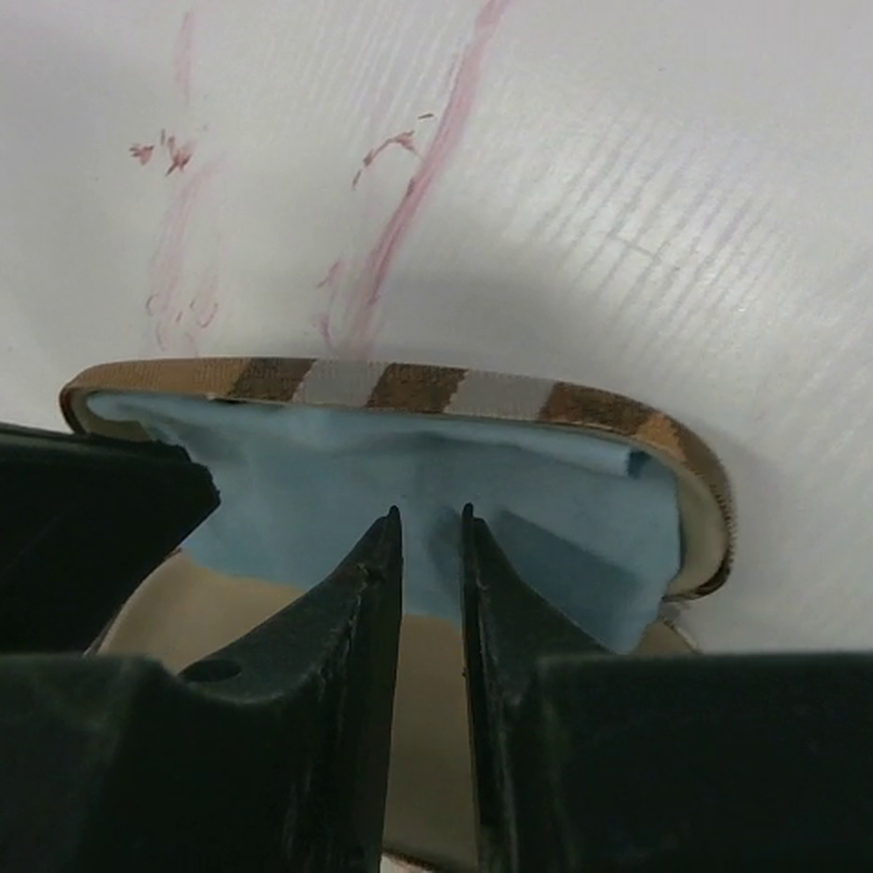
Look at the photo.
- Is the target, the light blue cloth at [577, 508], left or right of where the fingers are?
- Right, no doubt.
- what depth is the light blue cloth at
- The light blue cloth sits about 137 millimetres away.
